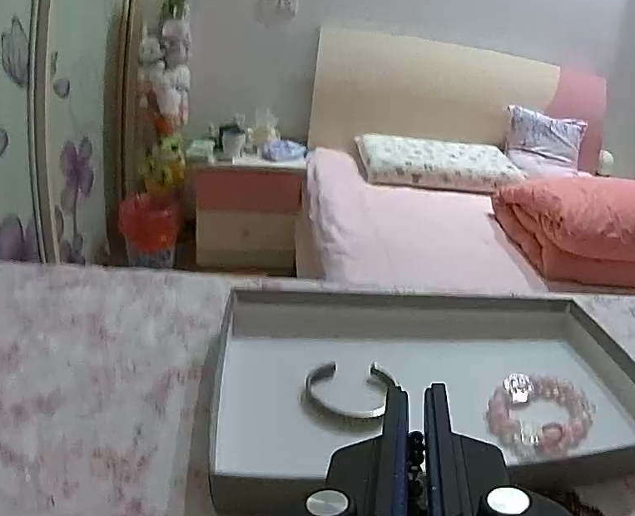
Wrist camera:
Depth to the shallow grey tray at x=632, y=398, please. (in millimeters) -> 346
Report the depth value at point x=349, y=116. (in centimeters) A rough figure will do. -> 222
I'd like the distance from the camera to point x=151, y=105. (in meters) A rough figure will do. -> 2.03
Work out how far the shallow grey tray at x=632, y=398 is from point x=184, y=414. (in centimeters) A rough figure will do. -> 34
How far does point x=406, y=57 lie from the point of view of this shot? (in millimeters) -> 2145
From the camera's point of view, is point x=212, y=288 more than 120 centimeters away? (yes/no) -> No
